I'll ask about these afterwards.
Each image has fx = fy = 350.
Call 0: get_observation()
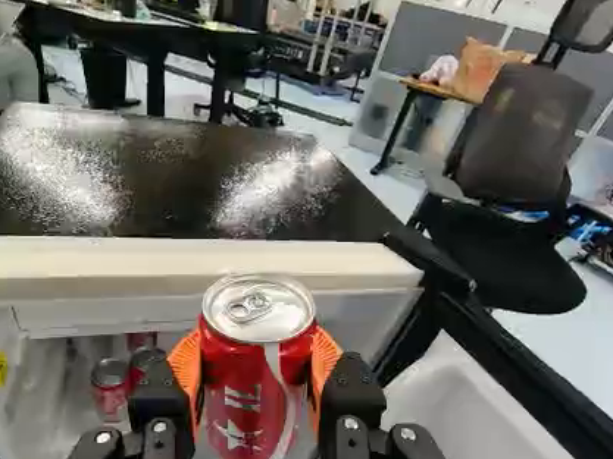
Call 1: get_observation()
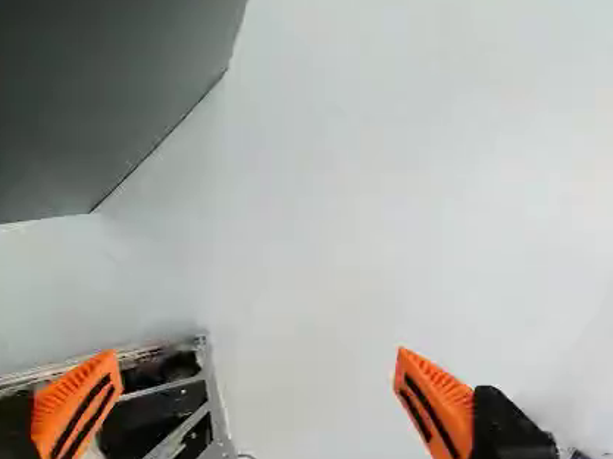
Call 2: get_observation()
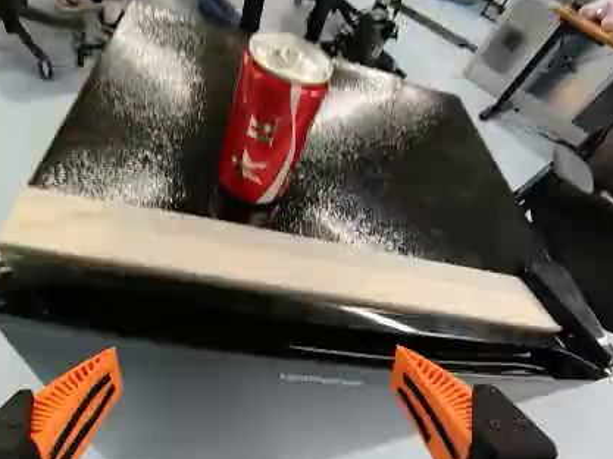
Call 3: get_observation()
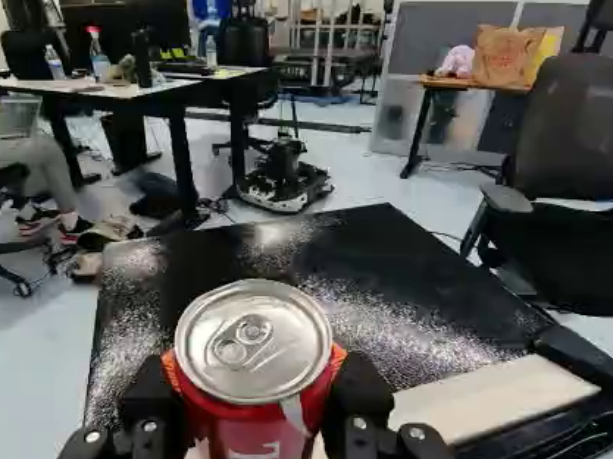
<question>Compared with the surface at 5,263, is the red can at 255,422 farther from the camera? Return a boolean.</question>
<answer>false</answer>
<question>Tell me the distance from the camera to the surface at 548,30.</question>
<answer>255.1 centimeters</answer>
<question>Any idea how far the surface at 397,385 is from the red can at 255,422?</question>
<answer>21.9 centimeters</answer>
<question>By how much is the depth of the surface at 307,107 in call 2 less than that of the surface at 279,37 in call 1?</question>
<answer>66.2 centimeters</answer>
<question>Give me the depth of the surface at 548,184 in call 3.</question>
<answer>134.4 centimeters</answer>
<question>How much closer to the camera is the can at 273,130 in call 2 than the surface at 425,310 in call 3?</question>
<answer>15.7 centimeters</answer>
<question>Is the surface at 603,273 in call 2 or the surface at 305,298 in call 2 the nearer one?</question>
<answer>the surface at 305,298 in call 2</answer>
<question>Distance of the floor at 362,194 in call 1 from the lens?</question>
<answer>100.2 centimeters</answer>
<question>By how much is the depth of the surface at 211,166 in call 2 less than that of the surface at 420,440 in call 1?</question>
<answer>83.8 centimeters</answer>
